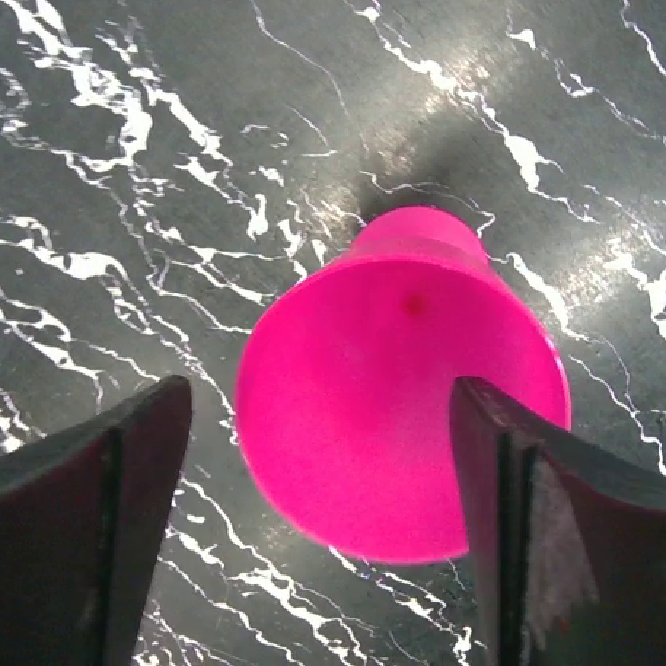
Question: Am I, at my fingertips, closer than 2 cm to the pink bowl near (338, 417)?
Options: No | Yes
Answer: No

